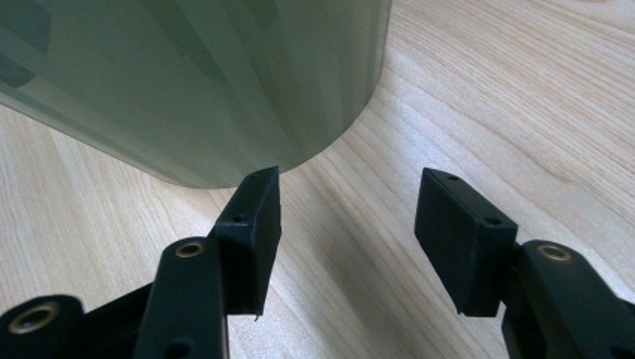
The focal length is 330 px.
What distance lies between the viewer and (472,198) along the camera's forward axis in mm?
80

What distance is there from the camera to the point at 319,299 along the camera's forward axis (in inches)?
4.99

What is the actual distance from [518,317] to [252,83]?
0.092 meters

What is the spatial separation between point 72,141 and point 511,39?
242 mm

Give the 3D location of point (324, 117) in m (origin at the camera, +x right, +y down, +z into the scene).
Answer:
(0.003, -0.026, 0.136)

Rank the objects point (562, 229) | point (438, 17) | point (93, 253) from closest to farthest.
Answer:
1. point (562, 229)
2. point (93, 253)
3. point (438, 17)

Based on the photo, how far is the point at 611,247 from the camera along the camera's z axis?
117 mm

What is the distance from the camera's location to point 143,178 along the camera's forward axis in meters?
0.165

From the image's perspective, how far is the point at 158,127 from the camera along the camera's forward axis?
0.345 feet

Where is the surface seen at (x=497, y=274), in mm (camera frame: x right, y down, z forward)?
(41, 21, 72)

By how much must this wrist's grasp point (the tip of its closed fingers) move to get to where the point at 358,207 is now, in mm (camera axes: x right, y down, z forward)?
(9, 5, 27)

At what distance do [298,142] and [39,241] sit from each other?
0.139 m

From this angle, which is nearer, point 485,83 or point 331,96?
point 331,96

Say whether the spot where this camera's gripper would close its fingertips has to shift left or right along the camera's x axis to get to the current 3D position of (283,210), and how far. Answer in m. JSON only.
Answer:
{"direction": "left", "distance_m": 0.024}

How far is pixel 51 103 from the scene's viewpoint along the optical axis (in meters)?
0.089

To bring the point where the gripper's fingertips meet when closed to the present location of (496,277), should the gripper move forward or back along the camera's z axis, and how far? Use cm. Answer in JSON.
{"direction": "back", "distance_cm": 4.0}

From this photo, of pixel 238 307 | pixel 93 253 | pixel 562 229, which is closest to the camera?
pixel 238 307

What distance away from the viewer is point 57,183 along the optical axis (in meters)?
0.173

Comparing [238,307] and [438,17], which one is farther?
[438,17]

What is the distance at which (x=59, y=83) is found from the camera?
0.268ft

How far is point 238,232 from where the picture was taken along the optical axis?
0.231 ft

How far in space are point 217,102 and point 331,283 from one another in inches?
3.14

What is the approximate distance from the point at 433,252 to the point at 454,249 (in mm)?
12

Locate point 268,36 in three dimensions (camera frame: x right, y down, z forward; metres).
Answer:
(-0.014, -0.040, 0.091)

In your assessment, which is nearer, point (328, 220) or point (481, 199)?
point (481, 199)

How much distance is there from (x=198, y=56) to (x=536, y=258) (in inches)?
3.62

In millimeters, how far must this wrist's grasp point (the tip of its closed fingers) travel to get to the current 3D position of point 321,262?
35
